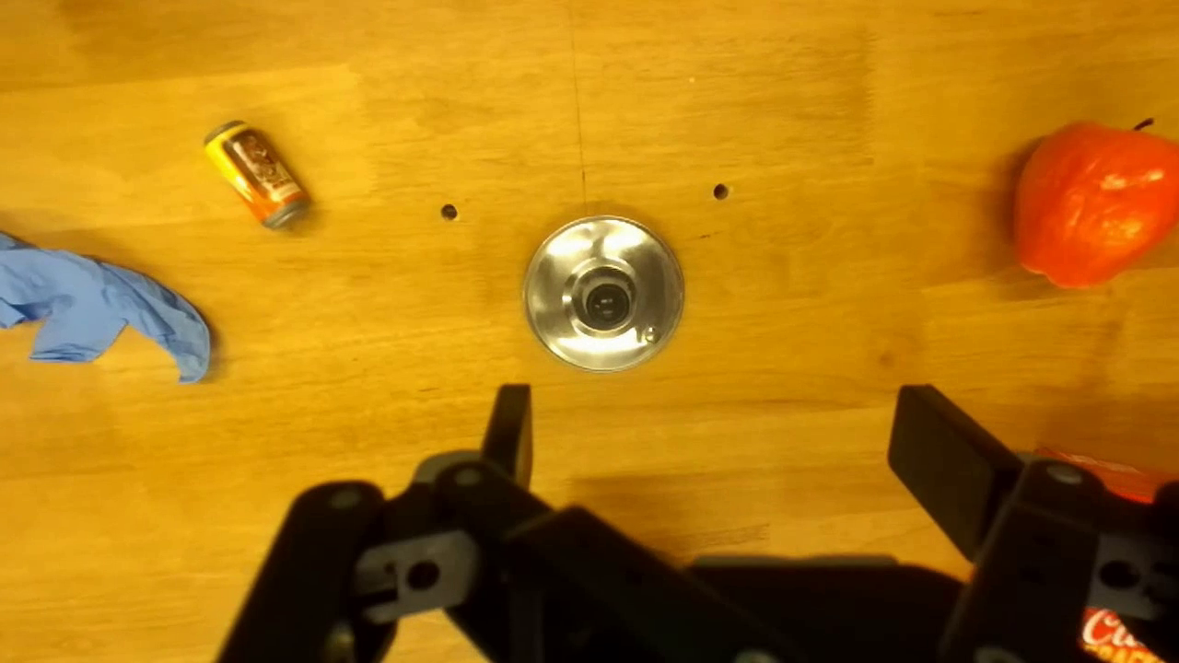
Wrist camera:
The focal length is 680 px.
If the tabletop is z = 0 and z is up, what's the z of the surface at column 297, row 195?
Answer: 1.8cm
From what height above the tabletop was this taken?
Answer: 40.2cm
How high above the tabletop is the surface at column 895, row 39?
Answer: 0.0cm
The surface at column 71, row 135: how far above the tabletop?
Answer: 0.0cm
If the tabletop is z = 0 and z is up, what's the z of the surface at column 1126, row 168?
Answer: 6.5cm
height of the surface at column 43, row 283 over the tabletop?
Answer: 1.5cm
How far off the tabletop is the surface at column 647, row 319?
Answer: 1.6cm
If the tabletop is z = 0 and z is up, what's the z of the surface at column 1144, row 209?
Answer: 7.0cm
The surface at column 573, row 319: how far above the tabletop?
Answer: 1.6cm
